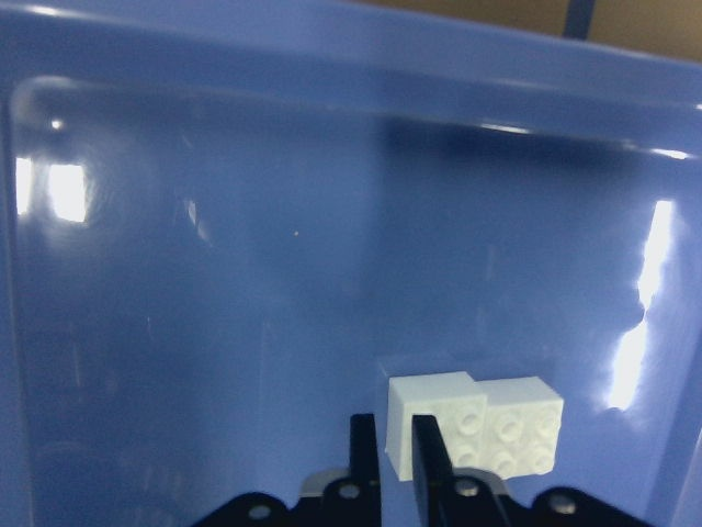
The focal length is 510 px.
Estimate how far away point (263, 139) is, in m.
0.16
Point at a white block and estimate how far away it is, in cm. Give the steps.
Pixel: (522, 414)
Opposite edges: (519, 379), (519, 474)
Span in pixels = 474 - 379 = 95 px
True span ≈ 3.5 cm
Distance from the camera = focal length * true span / span in pixels = 510 * 3.5 / 95 = 18.8 cm
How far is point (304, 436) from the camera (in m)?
0.19
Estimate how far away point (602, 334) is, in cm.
20.8
